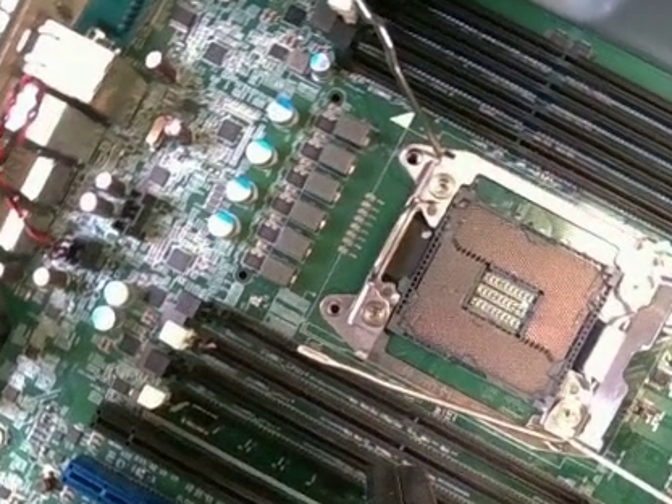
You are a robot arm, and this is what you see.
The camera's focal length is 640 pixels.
Prompt: What's the camera depth reading for the open CPU socket seen at 511,298?
1: 140 millimeters
2: 64 millimeters
3: 95 millimeters
4: 206 millimeters
Response: 4

Prompt: Does the spot at 256,217 sit beyond the 100 millimeters mark from the camera?
1: No
2: Yes
Response: 2

Prompt: How far from the camera would you say the spot at 160,46 is?
1: 148 millimeters
2: 222 millimeters
3: 65 millimeters
4: 98 millimeters
Response: 2

Prompt: How far away from the viewer does the spot at 606,386 sit?
1: 88 millimeters
2: 286 millimeters
3: 130 millimeters
4: 193 millimeters
Response: 4

